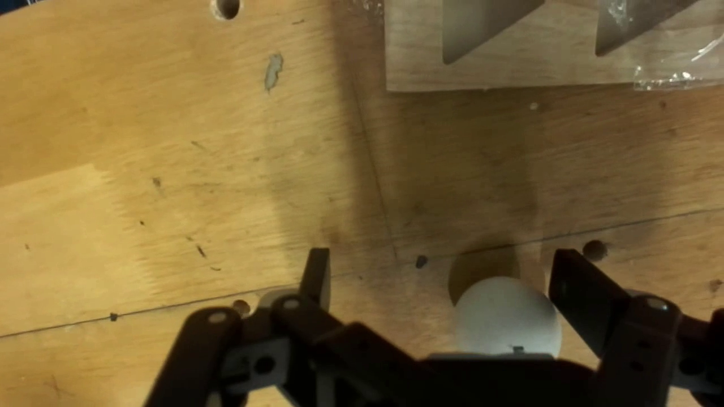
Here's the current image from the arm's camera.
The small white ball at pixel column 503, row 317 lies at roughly 6 inches from the camera.
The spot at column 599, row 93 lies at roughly 6 inches from the camera.
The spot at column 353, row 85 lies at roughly 6 inches from the camera.
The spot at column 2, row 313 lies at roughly 9 inches from the camera.
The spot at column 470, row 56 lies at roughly 5 inches from the camera.
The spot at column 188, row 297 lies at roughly 8 inches from the camera.
